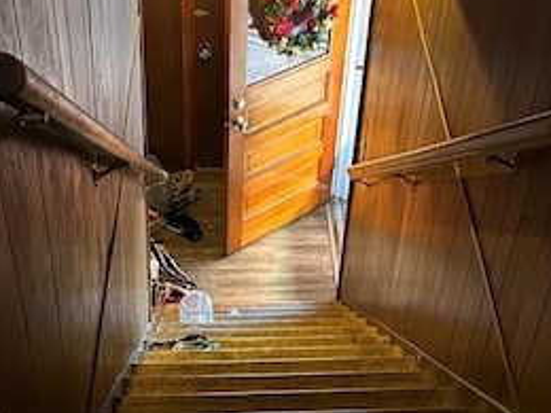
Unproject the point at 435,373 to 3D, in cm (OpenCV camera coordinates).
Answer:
(55, 58, 284)

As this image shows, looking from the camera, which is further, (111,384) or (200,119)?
(200,119)

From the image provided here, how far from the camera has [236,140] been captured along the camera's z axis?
4550mm

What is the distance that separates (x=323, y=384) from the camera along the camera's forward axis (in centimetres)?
277

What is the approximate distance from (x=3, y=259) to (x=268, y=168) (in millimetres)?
3801

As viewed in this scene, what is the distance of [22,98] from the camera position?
1.11 metres

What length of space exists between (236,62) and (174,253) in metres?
1.59

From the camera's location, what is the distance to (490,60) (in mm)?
2171

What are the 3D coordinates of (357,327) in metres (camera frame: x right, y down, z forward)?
(0.41, 0.60, 4.12)

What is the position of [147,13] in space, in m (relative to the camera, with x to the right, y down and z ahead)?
(-0.78, -1.19, 5.17)

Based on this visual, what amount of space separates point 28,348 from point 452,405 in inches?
55.6

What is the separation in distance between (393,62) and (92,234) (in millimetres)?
1830

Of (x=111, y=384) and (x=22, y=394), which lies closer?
(x=22, y=394)

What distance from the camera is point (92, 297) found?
217 centimetres

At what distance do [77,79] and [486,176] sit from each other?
3.52ft

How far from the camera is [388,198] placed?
3576 millimetres

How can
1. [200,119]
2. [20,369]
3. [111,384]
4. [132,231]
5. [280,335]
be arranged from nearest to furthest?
[20,369] → [111,384] → [132,231] → [280,335] → [200,119]

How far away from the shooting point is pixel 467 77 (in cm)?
239

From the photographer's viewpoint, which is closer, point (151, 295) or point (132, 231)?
point (132, 231)

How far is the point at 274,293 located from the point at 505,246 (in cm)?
309

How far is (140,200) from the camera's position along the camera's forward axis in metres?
3.50

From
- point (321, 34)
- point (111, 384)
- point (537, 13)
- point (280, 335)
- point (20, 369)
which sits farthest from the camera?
point (321, 34)

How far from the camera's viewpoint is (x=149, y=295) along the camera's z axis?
4.06 metres
